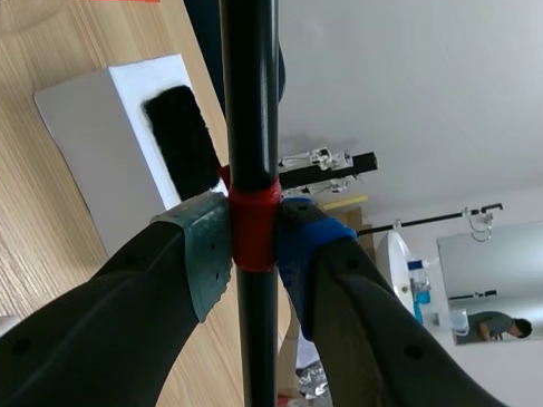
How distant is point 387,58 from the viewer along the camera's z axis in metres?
1.64

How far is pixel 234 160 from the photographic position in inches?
4.36

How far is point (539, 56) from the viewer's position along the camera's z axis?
1.60 meters

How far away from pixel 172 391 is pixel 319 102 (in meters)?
1.58

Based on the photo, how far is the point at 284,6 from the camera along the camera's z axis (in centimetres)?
147.1

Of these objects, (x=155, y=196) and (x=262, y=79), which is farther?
(x=155, y=196)

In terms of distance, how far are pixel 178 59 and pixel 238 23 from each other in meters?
0.34

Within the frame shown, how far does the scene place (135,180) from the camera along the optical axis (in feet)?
1.16

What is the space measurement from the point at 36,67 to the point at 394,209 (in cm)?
259.8

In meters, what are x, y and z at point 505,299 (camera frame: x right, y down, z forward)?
(1.445, 0.593, 2.610)

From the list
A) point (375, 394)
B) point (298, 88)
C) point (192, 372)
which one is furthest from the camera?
point (298, 88)

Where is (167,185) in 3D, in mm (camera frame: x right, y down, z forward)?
(-84, -15, 362)

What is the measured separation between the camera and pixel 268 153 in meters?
0.11

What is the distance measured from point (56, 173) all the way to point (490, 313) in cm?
284.8

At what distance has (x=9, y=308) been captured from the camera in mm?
303

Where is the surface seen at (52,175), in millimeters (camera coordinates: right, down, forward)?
(-174, -22, 355)

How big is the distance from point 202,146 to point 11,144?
0.15m

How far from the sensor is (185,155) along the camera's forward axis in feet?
1.25

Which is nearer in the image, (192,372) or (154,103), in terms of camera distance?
(154,103)

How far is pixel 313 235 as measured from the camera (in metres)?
0.10

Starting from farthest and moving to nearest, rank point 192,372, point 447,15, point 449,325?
point 449,325 → point 447,15 → point 192,372

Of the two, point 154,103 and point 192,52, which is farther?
point 192,52

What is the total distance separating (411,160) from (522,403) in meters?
1.42
